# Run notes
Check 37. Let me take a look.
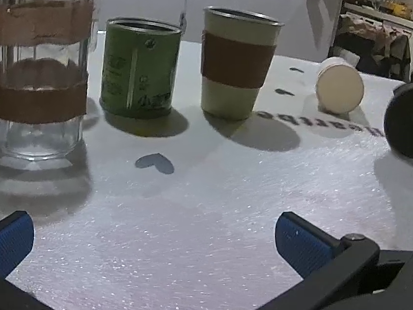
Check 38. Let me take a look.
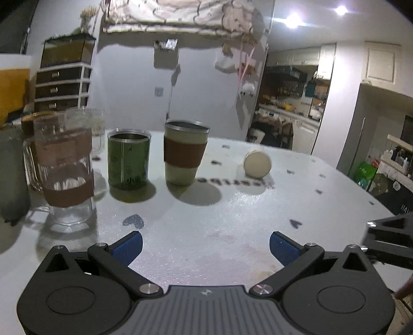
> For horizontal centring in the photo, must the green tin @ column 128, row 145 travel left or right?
right
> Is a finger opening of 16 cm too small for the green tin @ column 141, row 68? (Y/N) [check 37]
N
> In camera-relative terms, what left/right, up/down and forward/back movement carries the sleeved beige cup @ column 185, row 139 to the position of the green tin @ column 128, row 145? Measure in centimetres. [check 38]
8.4 cm to the left; 1.5 cm down; 3.2 cm back
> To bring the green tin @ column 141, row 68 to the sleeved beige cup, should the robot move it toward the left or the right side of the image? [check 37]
right
